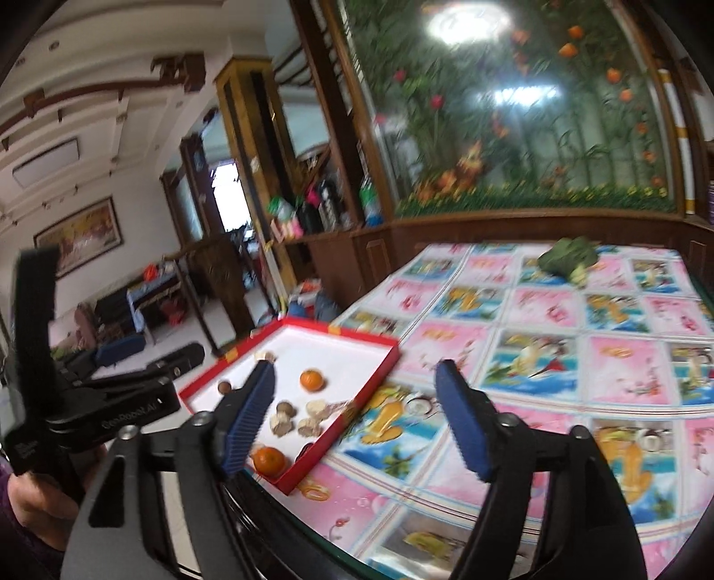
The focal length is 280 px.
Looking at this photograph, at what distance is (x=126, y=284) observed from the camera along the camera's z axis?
3447 millimetres

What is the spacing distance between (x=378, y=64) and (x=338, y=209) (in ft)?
3.65

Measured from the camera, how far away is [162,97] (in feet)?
6.68

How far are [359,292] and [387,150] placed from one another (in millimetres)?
935

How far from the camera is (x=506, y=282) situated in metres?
0.51

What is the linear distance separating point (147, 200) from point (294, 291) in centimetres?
391.8

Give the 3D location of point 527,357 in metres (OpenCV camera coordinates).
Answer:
(0.232, 0.085, 0.308)

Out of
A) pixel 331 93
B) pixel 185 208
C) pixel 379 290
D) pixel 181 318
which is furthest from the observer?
pixel 185 208

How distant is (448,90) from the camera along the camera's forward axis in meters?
1.10

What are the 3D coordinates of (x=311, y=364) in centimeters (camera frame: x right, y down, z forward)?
(-6.7, 11.0, 41.9)

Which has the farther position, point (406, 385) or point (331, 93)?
point (331, 93)

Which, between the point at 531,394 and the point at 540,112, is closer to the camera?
the point at 531,394

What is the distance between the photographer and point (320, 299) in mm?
1914

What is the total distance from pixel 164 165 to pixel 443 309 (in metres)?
5.08

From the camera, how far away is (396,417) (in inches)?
11.51

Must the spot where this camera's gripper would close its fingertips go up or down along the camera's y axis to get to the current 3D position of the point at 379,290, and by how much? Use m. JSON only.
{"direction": "up", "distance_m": 0.046}

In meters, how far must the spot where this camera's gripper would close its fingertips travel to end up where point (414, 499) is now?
0.17

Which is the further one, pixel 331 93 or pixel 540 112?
pixel 331 93

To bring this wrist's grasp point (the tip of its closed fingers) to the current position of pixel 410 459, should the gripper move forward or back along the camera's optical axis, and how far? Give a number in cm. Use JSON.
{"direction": "forward", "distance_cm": 10.4}

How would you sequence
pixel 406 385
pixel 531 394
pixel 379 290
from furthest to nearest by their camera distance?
pixel 379 290
pixel 406 385
pixel 531 394

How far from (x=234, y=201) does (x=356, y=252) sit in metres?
3.63

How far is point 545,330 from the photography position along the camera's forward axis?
339 mm

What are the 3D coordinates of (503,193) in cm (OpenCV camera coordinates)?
(79.0, -53.0, 122.6)

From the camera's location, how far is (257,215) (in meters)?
2.25

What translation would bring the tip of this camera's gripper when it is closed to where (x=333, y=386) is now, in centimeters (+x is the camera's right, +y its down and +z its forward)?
(-2.9, 9.0, 23.4)

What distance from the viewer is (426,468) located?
0.22m

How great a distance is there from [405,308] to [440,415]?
10.98 inches
